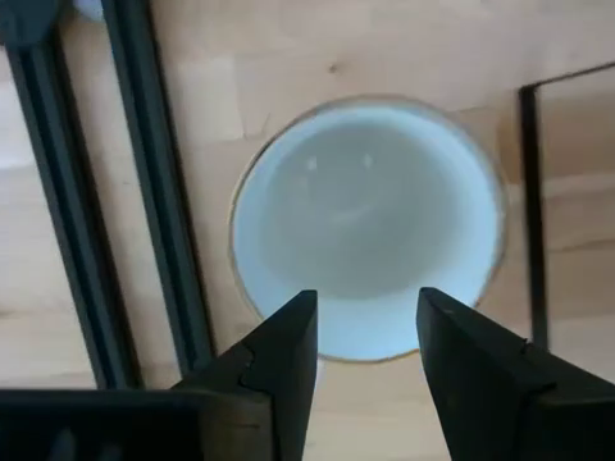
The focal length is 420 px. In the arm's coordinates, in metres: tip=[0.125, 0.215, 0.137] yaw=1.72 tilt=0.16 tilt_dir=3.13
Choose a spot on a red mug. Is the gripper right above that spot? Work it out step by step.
Red mug: pixel (369, 224)
Where the gripper would land: (332, 224)
Offset right in the image ≈ 0.021 m
Offset up in the image ≈ 0.001 m
Image right, in the arm's axes = (cos(yaw), sin(yaw)) = (cos(1.72), sin(1.72)) = (-0.149, 0.989)
Image up, in the arm's axes = (-sin(yaw), cos(yaw)) = (-0.989, -0.149)
Move = offset right × image right + offset up × image up = 0.021 × (-0.149, 0.989) + 0.001 × (-0.989, -0.149) = (-0.004, 0.021) m
Goal = tip + move = (0.125, 0.215) + (-0.004, 0.021) = (0.121, 0.236) m
Distance to move = √((-0.004)² + 0.021²) = 0.021 m
Lined up (within 0.02 m)? 0.021 ≥ 0.02, so no
